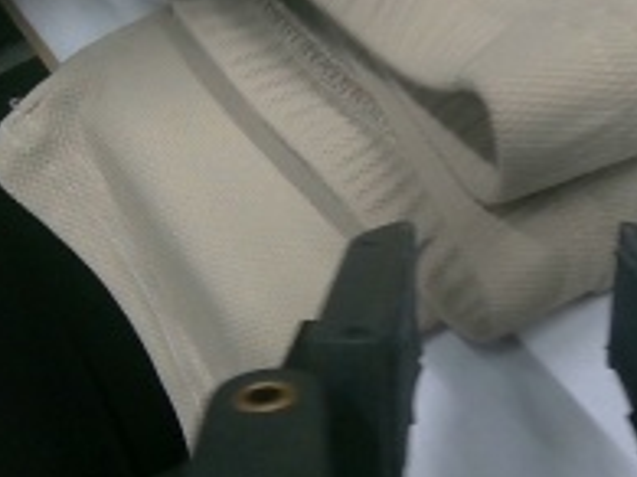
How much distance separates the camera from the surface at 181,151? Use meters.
The surface at 181,151 sits about 0.141 m away.
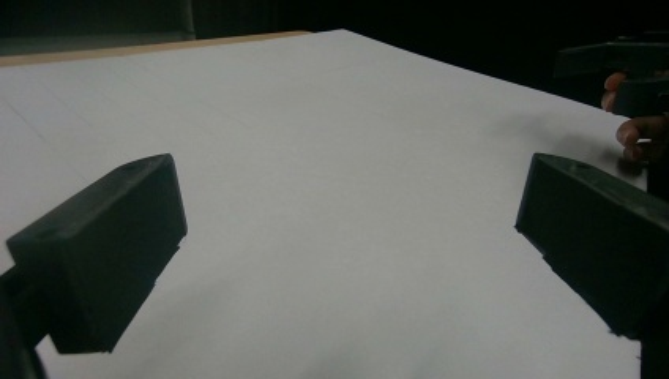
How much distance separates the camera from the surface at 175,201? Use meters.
The surface at 175,201 sits about 0.083 m away.
